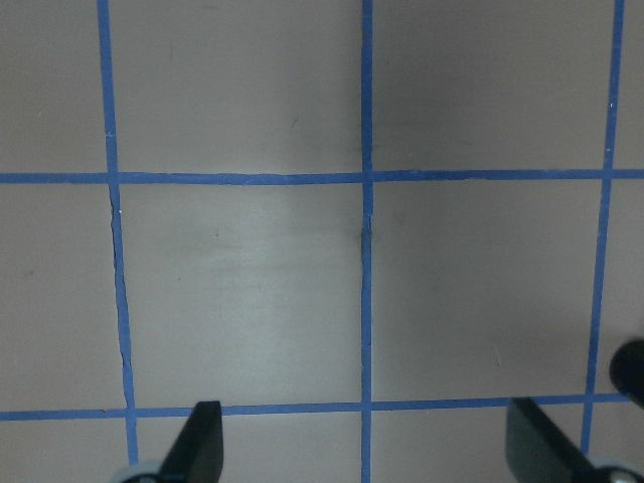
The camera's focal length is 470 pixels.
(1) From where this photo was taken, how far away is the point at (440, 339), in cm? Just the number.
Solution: 48.1
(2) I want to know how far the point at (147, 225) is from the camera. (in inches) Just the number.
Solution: 17.7
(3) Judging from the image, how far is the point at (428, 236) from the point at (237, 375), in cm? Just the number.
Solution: 23.9
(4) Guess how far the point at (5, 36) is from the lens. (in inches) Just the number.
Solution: 16.5
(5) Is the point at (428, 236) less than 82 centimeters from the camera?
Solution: Yes
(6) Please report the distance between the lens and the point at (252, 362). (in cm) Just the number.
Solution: 47.5
